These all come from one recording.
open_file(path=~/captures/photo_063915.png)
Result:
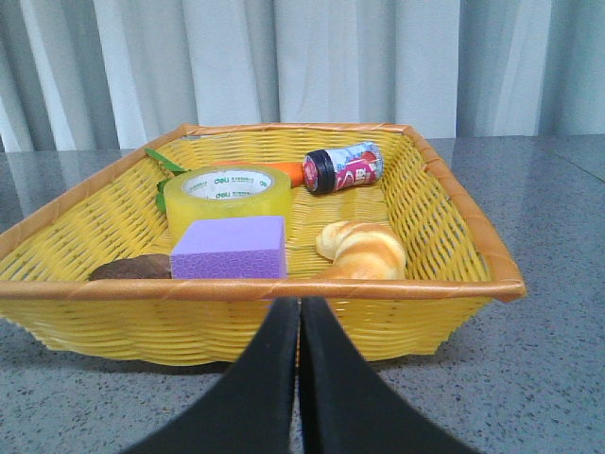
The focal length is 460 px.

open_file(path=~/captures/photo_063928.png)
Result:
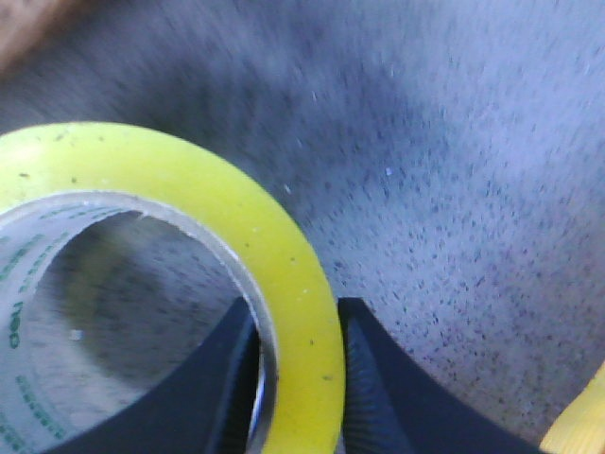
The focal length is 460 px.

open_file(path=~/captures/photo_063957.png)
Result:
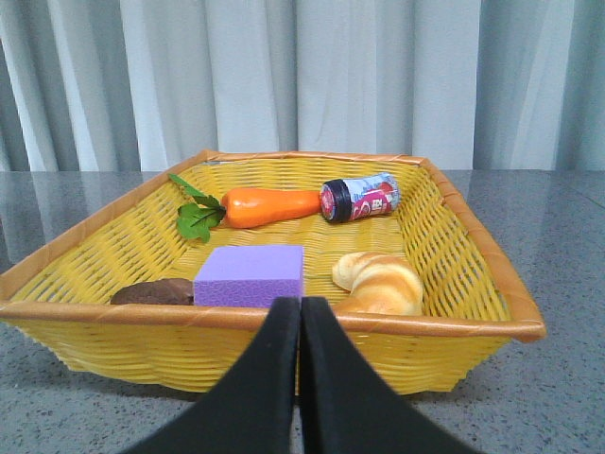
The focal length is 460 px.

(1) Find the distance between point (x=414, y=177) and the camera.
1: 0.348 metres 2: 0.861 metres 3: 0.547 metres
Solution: 3
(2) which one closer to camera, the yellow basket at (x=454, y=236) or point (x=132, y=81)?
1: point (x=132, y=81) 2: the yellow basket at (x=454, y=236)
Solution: 2
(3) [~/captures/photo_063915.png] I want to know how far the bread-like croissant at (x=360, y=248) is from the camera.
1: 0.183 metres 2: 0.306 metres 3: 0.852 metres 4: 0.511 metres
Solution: 2
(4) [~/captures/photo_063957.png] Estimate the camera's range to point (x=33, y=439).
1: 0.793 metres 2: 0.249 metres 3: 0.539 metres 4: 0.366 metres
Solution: 2
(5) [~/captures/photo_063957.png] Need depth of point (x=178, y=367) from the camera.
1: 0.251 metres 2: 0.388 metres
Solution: 1
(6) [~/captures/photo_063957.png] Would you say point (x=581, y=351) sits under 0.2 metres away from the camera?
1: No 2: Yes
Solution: 1
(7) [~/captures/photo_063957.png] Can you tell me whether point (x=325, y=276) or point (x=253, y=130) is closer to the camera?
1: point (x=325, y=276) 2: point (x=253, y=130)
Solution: 1
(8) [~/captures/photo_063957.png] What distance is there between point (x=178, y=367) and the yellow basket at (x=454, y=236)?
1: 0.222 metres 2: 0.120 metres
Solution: 1
